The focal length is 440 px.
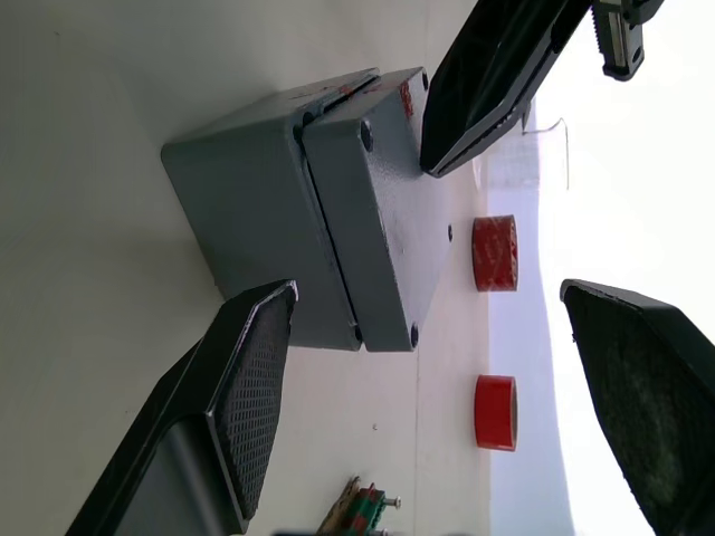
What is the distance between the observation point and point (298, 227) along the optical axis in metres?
0.108

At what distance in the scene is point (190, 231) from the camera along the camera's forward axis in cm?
11.9

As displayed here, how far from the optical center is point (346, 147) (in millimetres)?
97

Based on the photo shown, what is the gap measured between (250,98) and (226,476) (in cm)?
12.2

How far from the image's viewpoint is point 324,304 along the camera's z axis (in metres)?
0.119

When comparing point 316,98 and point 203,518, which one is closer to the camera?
point 203,518

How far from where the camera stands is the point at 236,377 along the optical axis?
2.53 inches

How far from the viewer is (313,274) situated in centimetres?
11.4

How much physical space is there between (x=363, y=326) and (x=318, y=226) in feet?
0.104

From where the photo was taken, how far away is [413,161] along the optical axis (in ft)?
0.454

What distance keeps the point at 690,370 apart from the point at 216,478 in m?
0.070

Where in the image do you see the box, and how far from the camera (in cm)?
[263,218], 11.0 cm

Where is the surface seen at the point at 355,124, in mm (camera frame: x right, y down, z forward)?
(0, -31, 95)

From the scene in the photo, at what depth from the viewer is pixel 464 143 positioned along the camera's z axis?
0.445ft

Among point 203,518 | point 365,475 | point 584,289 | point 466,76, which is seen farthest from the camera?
point 365,475

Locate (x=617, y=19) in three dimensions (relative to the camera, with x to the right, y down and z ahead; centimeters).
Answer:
(8.4, -8.0, 14.0)

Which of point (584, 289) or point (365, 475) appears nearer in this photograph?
point (584, 289)

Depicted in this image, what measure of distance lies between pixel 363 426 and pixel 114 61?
18.5cm
